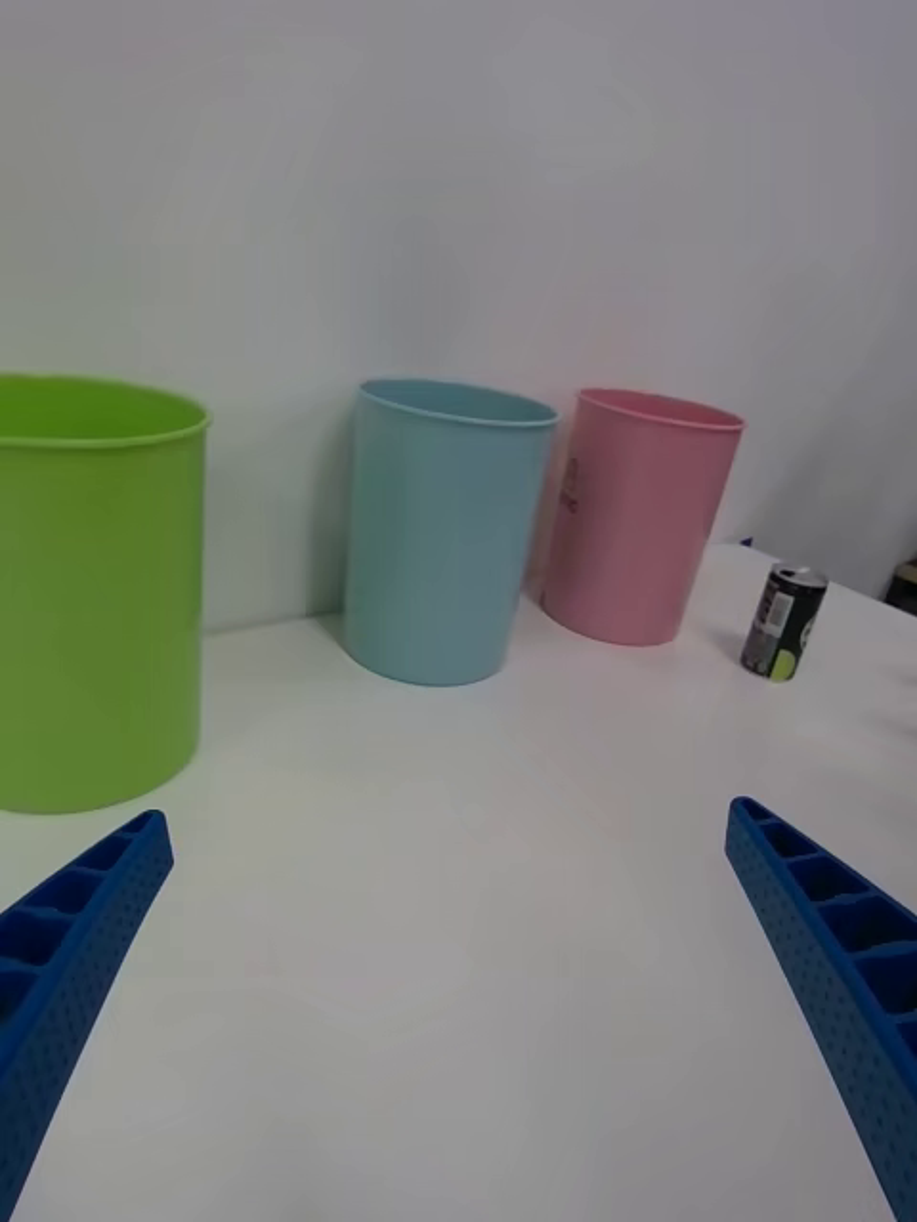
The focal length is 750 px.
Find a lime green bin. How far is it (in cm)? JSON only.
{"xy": [86, 587], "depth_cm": 37.1}
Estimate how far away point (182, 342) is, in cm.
51.2
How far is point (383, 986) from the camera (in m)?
0.349
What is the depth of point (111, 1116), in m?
0.284
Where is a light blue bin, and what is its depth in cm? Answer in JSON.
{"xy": [446, 529], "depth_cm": 52.6}
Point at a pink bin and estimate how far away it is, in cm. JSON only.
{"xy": [633, 512], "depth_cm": 65.1}
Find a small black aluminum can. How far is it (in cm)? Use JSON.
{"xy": [782, 623], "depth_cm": 66.4}
